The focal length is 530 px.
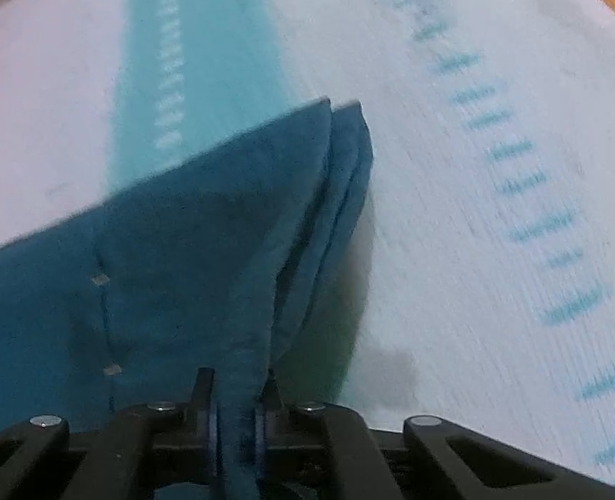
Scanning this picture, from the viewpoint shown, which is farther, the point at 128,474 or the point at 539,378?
the point at 539,378

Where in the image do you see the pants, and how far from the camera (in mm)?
(58, 306), 226 mm

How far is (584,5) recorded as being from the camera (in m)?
0.245

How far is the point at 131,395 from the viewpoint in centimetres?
19.0

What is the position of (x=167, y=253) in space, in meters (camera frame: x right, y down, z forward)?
(-0.057, 0.002, 0.213)

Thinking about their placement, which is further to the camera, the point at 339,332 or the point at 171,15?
the point at 171,15

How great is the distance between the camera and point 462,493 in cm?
6.6

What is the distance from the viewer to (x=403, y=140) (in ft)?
0.787

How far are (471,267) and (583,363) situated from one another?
5.8cm

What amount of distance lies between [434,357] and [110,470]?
0.461 ft

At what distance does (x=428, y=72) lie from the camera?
10.07 inches

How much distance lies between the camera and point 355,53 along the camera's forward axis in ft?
0.916

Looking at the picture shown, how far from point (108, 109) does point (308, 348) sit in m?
0.229

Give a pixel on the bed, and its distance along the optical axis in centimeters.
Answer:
(479, 192), 21.4 centimeters

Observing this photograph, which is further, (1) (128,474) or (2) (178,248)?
(2) (178,248)

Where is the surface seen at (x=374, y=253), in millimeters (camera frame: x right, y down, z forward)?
(28, 2, 217)

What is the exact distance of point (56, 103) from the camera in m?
0.359

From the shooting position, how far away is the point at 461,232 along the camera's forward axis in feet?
0.681

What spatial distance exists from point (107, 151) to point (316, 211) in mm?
172
